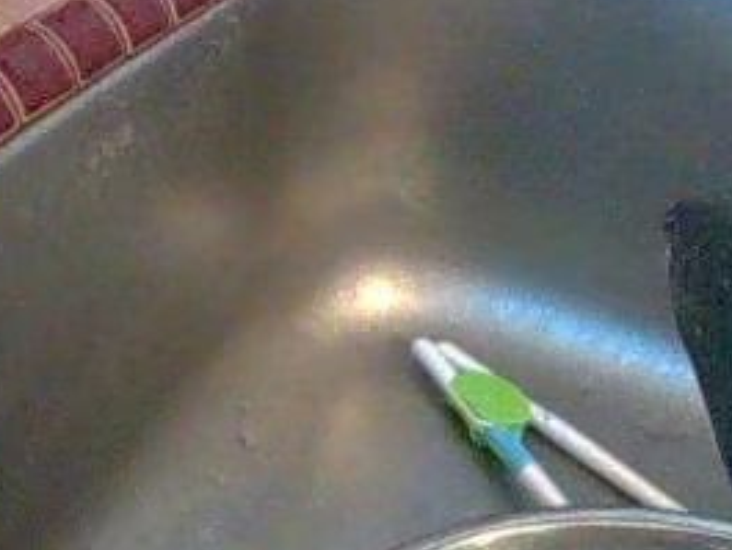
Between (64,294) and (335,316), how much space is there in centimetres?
13.1

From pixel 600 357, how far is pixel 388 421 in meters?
0.071

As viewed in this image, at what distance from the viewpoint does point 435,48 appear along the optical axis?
13.17 inches

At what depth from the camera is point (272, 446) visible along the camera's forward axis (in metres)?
0.337

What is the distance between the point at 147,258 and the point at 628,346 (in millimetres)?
166

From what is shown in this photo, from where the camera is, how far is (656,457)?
1.163 ft

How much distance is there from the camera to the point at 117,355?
27.8cm

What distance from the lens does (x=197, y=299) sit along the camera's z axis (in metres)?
0.309

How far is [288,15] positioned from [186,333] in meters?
0.093

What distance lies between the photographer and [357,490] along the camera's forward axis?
339mm

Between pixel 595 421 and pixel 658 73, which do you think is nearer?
pixel 658 73

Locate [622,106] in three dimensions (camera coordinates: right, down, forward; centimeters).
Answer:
(7.6, -5.1, 33.8)

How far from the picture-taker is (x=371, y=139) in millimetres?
339

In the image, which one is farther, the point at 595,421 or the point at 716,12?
the point at 595,421

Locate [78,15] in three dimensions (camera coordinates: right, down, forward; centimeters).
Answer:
(-6.3, -5.7, 23.5)

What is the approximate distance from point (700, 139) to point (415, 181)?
8.4 cm

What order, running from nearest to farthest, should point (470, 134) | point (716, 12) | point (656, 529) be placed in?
point (656, 529) < point (716, 12) < point (470, 134)

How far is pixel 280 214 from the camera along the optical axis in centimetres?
32.9

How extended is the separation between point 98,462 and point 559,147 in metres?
0.167

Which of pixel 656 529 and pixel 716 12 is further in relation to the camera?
pixel 716 12

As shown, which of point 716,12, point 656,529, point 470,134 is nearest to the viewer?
point 656,529

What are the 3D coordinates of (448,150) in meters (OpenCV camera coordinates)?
(0.025, -0.039, 0.350)

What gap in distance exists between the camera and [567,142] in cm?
34.8
